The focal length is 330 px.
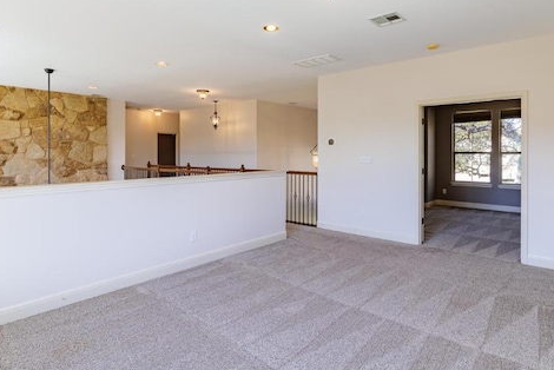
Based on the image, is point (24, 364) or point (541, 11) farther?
point (541, 11)

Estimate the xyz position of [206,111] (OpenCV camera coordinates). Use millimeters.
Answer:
(-2090, -2237, 9920)

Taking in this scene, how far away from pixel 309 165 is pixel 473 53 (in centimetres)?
670

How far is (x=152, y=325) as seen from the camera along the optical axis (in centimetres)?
276

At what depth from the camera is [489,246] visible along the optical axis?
4.79 meters

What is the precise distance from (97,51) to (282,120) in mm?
5669

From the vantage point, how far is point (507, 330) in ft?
8.51

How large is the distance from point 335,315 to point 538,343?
4.78 ft

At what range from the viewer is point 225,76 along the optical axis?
584 centimetres

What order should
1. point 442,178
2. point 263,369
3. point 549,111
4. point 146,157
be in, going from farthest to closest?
point 146,157 → point 442,178 → point 549,111 → point 263,369

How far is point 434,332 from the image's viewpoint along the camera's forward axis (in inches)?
102

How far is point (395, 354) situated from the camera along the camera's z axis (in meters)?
2.32

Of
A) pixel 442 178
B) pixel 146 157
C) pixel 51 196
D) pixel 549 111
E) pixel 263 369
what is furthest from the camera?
pixel 146 157

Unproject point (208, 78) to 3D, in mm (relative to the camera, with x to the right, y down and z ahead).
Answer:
(-1260, -1977, 6036)

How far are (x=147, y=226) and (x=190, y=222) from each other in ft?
1.70

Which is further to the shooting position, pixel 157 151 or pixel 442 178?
pixel 157 151

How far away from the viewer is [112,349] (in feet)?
8.03

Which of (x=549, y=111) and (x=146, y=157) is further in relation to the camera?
(x=146, y=157)

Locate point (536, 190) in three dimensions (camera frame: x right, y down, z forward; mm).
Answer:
(3134, 56, 3906)

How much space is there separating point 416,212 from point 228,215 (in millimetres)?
2745

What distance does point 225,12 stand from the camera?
10.3 ft

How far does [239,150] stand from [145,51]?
192 inches

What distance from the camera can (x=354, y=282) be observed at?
3.58m
